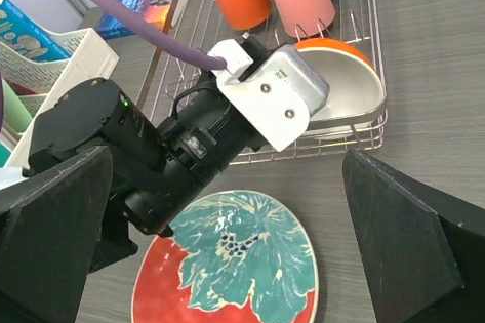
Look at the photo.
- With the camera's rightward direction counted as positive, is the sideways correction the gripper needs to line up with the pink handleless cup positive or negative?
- Positive.
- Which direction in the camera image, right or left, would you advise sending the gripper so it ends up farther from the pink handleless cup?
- Left.
